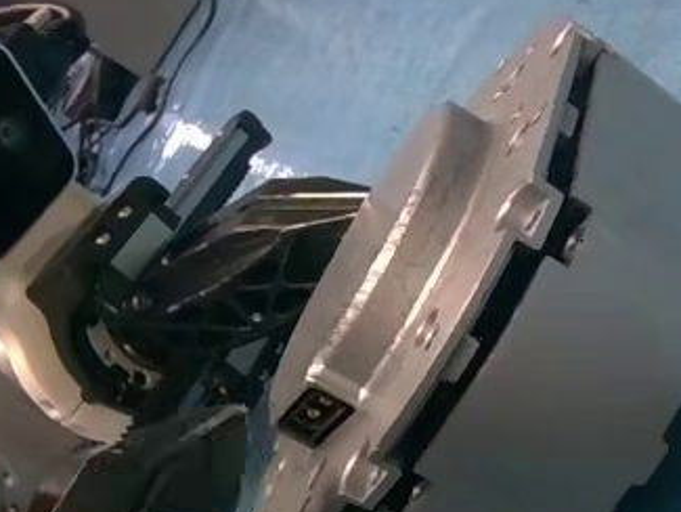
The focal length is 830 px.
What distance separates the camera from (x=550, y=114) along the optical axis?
11.4cm

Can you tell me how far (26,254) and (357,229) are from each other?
10.9 cm

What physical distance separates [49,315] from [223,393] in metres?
0.046

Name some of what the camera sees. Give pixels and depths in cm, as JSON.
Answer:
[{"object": "housing", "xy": [585, 393], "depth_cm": 10.3}]

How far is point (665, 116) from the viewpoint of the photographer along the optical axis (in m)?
0.124

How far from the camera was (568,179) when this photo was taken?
111 mm

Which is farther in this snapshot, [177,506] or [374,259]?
[374,259]

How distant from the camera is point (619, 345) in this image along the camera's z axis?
0.104m

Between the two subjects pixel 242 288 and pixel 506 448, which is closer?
pixel 506 448

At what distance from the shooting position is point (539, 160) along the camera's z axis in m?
0.107

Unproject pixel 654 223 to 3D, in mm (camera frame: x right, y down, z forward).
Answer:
(42, -4, 109)

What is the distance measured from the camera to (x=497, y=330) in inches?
4.11

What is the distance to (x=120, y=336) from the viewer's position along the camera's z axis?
0.212 m

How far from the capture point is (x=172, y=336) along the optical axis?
207 mm

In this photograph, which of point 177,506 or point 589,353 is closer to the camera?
point 177,506

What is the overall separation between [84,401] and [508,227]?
0.150m

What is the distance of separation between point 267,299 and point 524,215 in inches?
4.06

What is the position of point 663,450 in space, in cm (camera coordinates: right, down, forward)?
(4.3, 2.6, 10.6)
